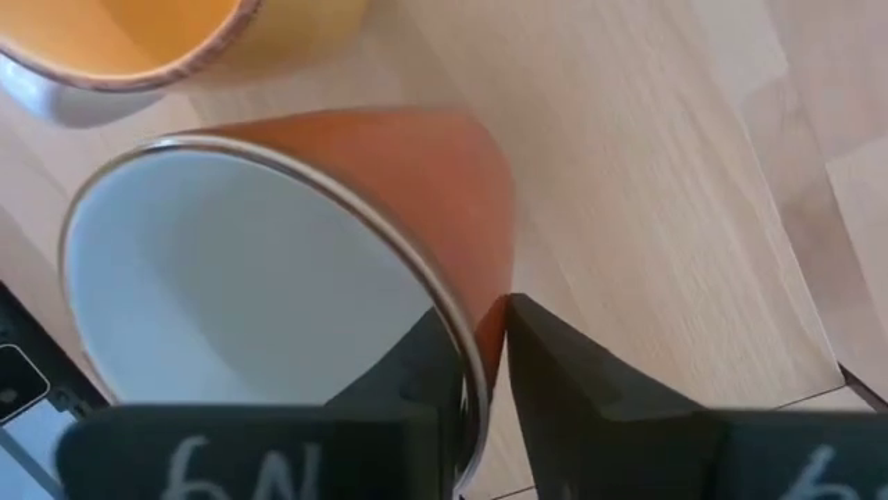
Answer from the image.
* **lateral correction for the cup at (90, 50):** left
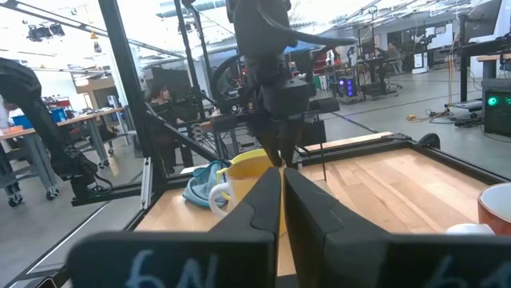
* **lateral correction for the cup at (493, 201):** right
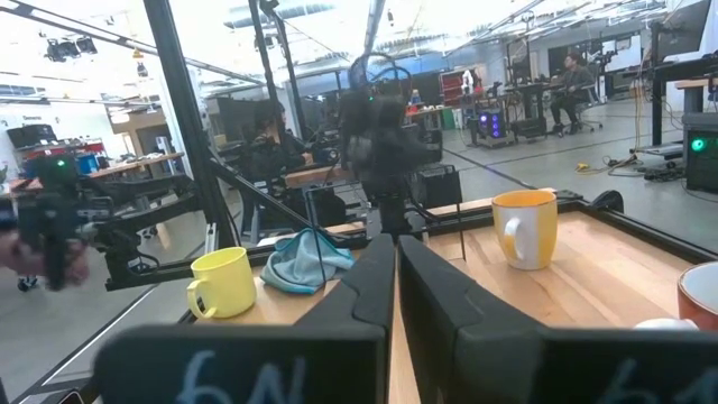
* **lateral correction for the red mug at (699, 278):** right
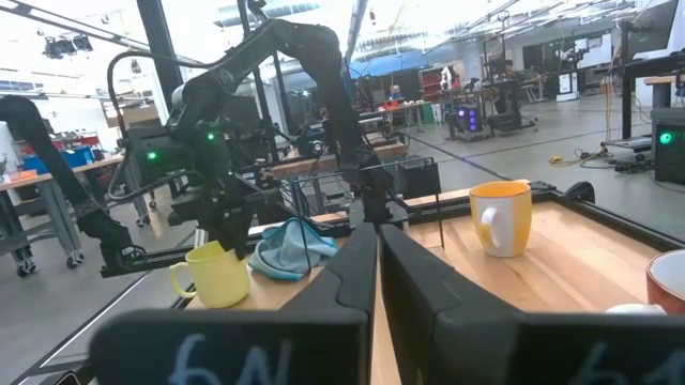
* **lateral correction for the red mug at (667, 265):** right
